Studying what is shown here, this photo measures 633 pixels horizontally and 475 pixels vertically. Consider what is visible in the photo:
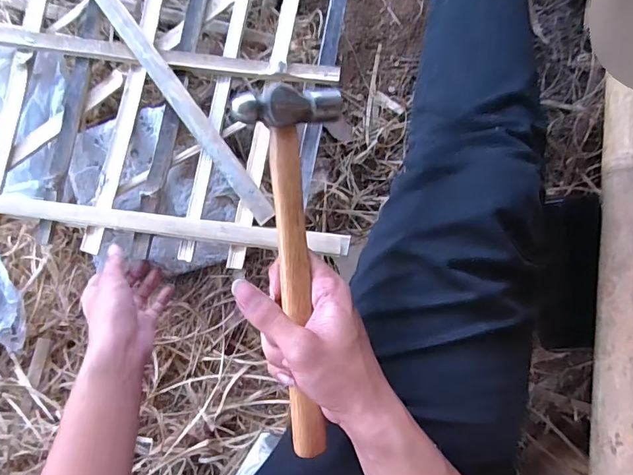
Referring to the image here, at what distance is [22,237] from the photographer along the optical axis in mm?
582

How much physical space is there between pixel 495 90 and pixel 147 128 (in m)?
0.39

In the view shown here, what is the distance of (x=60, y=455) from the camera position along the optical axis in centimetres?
33.1

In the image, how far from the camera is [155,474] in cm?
53.7

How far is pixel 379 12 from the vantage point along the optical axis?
0.59 metres

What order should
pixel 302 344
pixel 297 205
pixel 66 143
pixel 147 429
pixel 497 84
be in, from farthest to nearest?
1. pixel 147 429
2. pixel 66 143
3. pixel 497 84
4. pixel 297 205
5. pixel 302 344

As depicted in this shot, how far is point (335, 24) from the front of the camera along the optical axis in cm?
52.5

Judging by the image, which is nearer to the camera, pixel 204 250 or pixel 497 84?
pixel 497 84

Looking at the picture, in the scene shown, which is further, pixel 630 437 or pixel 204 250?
pixel 204 250

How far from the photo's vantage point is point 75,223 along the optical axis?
18.80 inches

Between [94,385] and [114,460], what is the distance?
6.5 centimetres

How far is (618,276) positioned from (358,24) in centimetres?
43.5

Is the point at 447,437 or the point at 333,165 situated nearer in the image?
the point at 447,437

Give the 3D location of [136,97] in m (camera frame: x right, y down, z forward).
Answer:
(-0.220, -0.171, 0.512)

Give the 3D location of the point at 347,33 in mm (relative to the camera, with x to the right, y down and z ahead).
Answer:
(40, -276, 585)

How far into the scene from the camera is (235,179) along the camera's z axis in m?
0.48

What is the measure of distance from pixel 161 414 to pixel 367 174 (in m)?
0.43

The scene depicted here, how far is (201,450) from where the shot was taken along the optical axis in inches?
21.96

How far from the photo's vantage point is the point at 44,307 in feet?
1.91

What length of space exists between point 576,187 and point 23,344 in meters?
0.75

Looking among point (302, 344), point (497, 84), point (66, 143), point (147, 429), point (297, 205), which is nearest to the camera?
point (302, 344)

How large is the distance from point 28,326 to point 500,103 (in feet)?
2.09

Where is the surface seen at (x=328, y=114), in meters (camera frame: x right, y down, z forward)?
(0.008, -0.088, 0.309)
